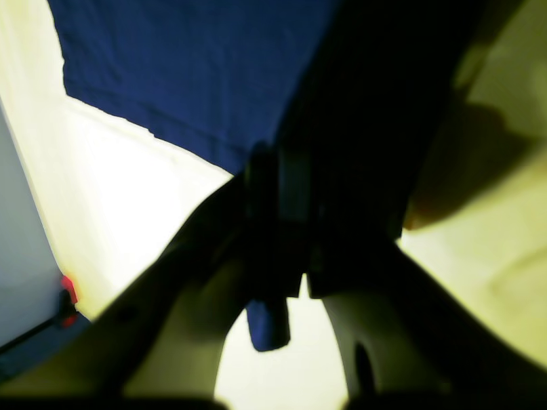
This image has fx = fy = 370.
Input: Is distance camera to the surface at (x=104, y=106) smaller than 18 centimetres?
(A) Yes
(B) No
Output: B
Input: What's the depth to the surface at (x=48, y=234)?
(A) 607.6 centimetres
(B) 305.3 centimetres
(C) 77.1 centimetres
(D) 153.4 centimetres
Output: C
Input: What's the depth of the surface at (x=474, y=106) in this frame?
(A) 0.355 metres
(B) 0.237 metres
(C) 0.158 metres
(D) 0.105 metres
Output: C
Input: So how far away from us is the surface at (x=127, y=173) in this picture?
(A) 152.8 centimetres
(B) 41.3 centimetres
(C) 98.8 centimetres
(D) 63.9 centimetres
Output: B
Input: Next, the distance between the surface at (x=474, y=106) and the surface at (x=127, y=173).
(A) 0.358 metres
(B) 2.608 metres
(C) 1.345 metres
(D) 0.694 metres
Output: A
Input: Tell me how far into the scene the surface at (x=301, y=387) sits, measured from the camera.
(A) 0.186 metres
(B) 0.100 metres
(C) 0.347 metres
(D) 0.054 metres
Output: C
